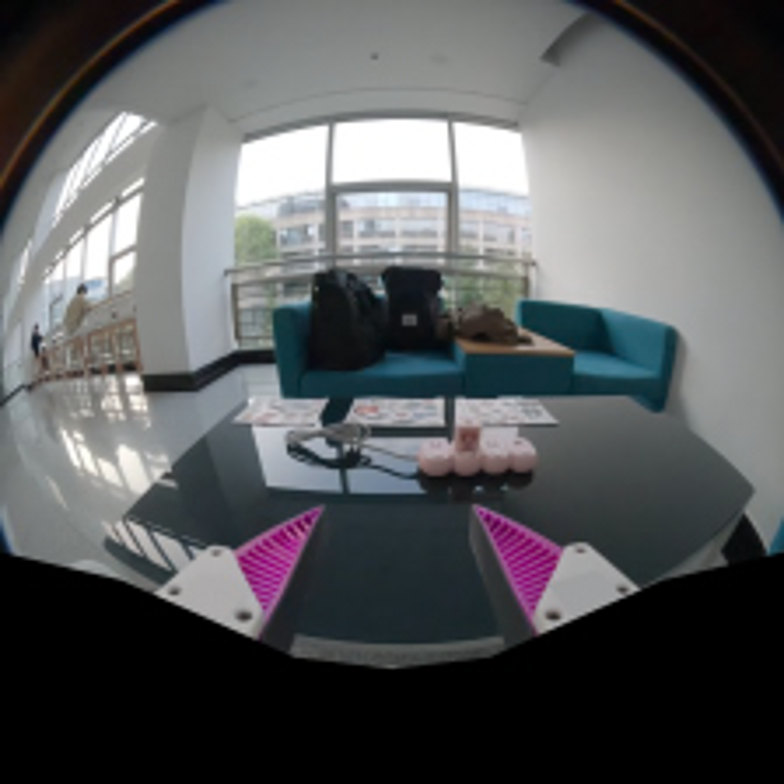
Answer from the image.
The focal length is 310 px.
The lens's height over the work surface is 28 cm.
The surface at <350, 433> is 3 cm above the work surface.
